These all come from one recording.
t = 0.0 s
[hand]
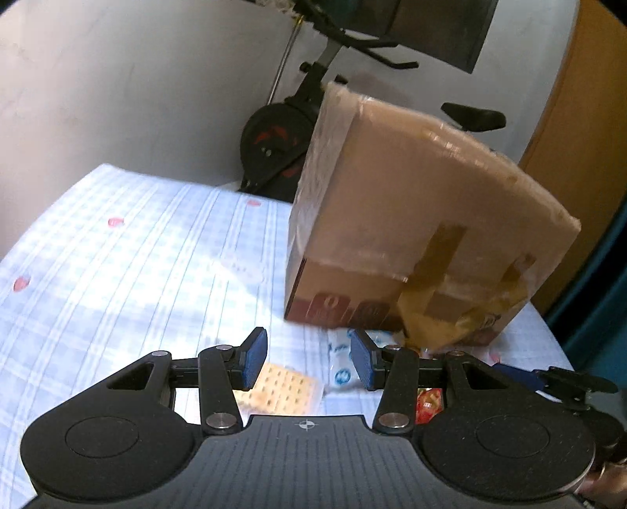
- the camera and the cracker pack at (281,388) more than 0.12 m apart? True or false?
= True.
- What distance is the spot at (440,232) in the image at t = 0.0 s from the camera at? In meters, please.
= 0.229
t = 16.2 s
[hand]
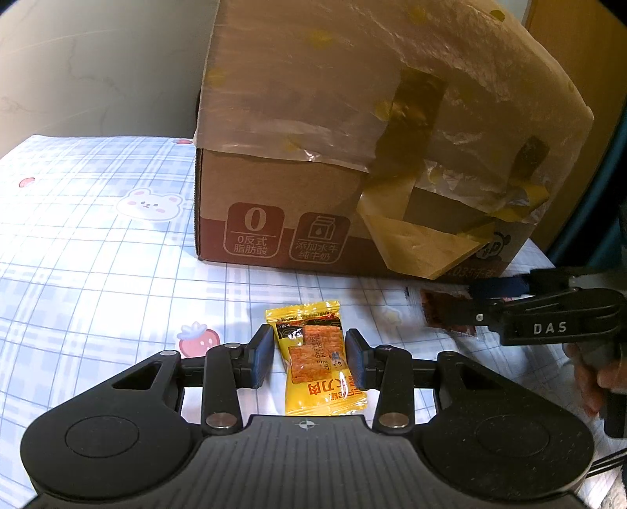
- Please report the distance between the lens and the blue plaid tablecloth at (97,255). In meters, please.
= 0.180
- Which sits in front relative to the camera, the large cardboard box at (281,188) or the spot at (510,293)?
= large cardboard box at (281,188)
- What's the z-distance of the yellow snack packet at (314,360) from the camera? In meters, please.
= 0.141
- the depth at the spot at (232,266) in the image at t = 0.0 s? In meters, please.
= 0.351
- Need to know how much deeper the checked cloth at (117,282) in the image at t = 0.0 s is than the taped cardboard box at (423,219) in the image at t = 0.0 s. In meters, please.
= 0.047
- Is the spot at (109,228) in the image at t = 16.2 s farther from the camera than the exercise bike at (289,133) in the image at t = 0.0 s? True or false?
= False.
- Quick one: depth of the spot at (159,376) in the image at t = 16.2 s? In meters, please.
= 0.075
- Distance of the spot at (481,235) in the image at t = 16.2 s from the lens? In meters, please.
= 0.185
